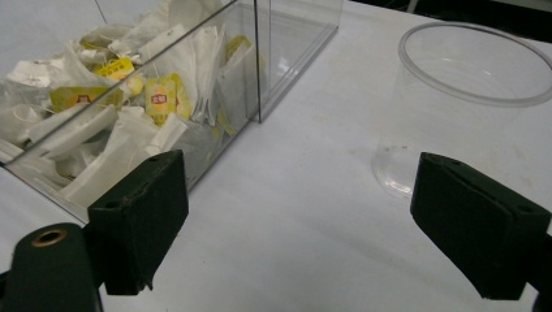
what is distance of pixel [441, 163] to the camera
(in cm)

8.4

Tell me by how much pixel [375, 104] is farther from the camera than pixel [449, 117]. (in cm)

12.9

What's the camera depth reading for pixel [375, 146] (cm)?

23.0

What's the z-distance of pixel [76, 163] from the camera (cm)?

14.4

